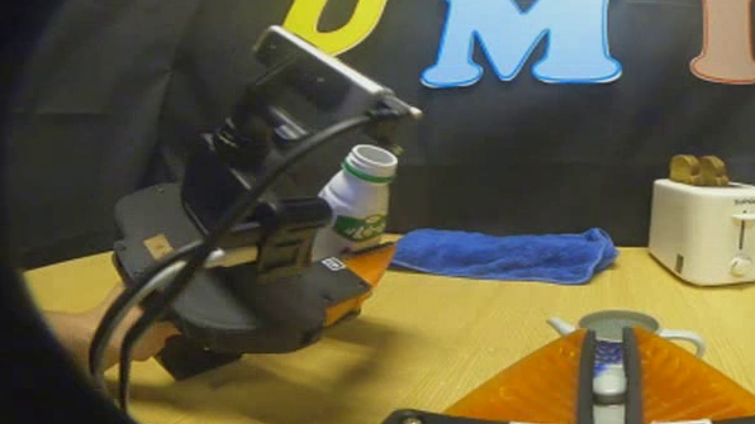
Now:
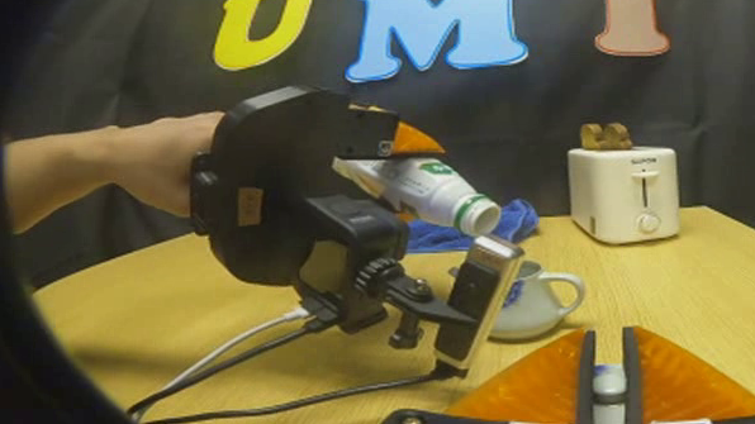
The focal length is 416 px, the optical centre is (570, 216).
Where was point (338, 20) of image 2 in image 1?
[417, 19]
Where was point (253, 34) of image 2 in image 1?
[323, 25]
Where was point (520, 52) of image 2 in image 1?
[613, 70]
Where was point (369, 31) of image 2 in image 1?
[450, 33]
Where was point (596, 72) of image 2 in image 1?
[688, 98]
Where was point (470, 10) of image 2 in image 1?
[561, 21]
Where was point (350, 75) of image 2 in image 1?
[426, 79]
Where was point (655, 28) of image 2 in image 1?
[751, 55]
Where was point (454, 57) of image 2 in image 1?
[541, 70]
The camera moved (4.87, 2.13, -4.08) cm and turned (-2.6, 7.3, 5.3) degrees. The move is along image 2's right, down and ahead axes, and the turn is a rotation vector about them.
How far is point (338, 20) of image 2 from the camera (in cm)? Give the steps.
Same point in image 1: (417, 19)
Lens distortion: too large to triangulate
Estimated depth ≈ 63.3 cm
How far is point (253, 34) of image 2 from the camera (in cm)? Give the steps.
Same point in image 1: (323, 25)
Lens distortion: too large to triangulate
Estimated depth ≈ 60.6 cm
